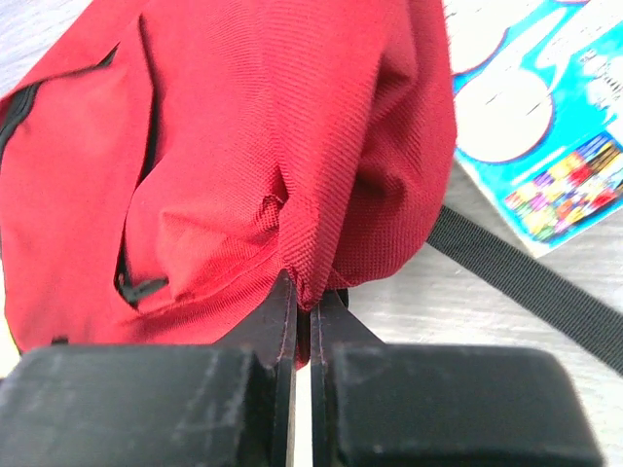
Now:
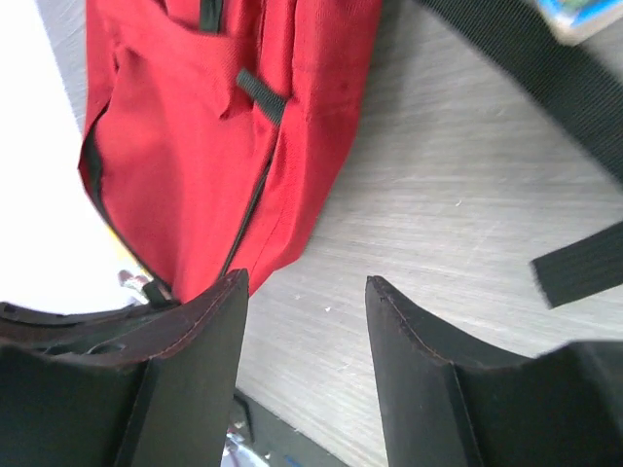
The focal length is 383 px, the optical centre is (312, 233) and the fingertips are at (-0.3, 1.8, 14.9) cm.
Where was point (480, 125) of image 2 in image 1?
[441, 278]
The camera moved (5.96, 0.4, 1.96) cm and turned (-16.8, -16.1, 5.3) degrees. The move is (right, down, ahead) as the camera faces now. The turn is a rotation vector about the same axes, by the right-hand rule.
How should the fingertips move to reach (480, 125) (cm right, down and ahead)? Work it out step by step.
Match in image 1: (441, 278)
Lens distortion: small
With the camera's turn undone = (441, 278) rotated by (16.8, 16.1, -5.3) degrees = (580, 142)
Parallax in x = 580 - 480 = 100 px
Pixels from centre = 580 - 312 = 268 px
Depth = (focal length * move right - pixels from centre * move ahead) / parallax = (383 * 5.96 - 268 * 1.96) / 100 = (2282.68 - 525.28) / 100 = 1757.4 / 100 = 17.6 cm
Right of the camera = (x - centre x) * depth / focal length = (480 - 312) * 17.6 / 383 = 7.7 cm
Down from the camera = (y - centre y) * depth / focal length = (125 - 233) * 17.6 / 383 = -5.0 cm
From the fingertips = (right, down, depth) - fingertips = (7.7, -5.0, 17.6) - (-0.3, 1.8, 14.9) = (8.0, -6.8, 2.7) cm
Between the fingers? no
